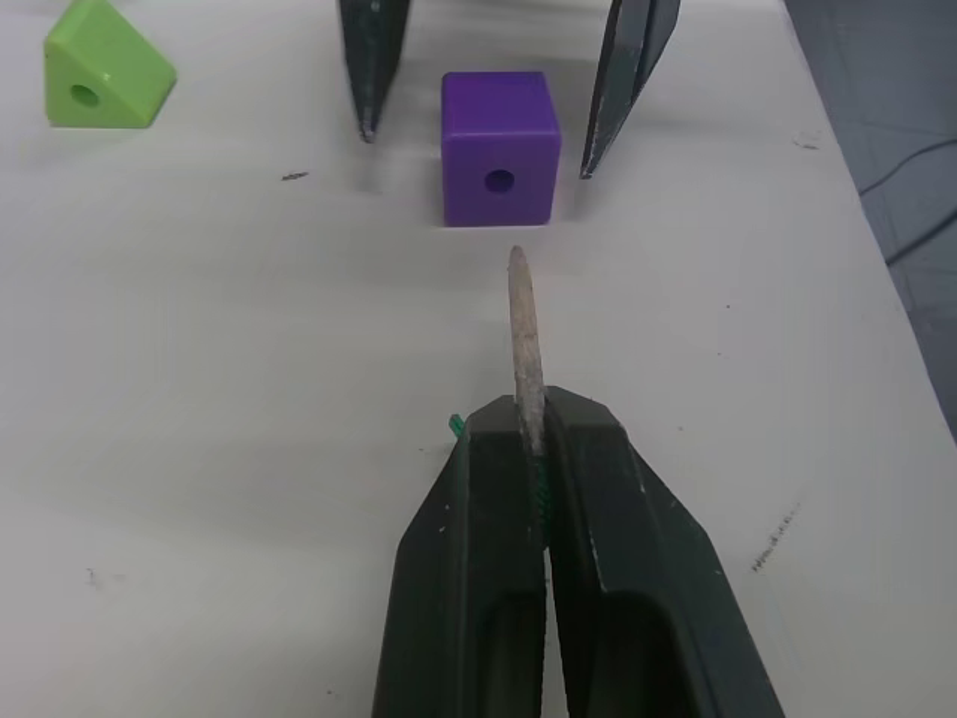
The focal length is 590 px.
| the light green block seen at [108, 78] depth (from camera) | 17.3 centimetres |
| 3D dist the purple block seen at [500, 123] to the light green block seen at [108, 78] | 12.4 centimetres |
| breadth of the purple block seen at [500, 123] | 2.8 centimetres |
